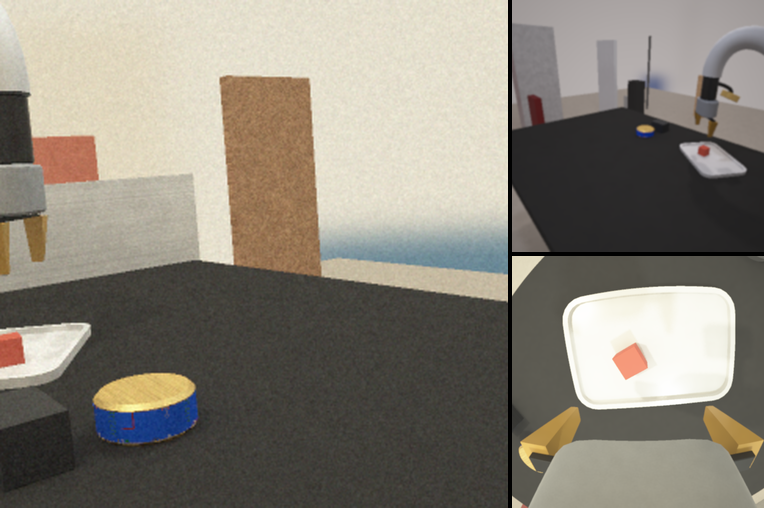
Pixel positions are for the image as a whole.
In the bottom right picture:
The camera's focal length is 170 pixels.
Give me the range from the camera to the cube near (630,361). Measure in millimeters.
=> around 201 mm
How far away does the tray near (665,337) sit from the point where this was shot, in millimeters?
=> around 220 mm
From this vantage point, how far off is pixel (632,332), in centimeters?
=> around 21.9 cm
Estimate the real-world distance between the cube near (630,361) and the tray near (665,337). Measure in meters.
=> around 0.062 m
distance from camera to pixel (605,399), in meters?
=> around 0.257 m
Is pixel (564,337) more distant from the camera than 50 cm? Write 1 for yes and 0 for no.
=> 0
